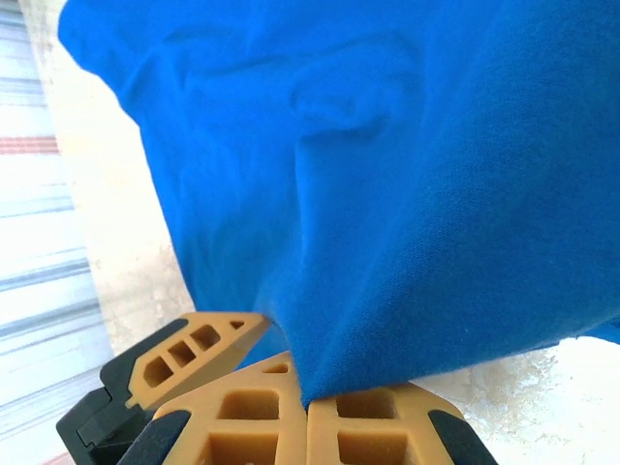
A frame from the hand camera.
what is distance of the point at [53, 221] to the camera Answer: The point at [53, 221] sits about 0.657 m away.
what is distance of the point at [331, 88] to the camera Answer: The point at [331, 88] sits about 0.205 m away.
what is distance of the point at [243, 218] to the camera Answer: The point at [243, 218] sits about 0.293 m away.
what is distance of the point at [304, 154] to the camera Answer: The point at [304, 154] sits about 0.207 m away.
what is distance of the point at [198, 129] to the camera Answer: The point at [198, 129] sits about 0.296 m away.
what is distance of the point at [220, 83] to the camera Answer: The point at [220, 83] sits about 0.260 m away.
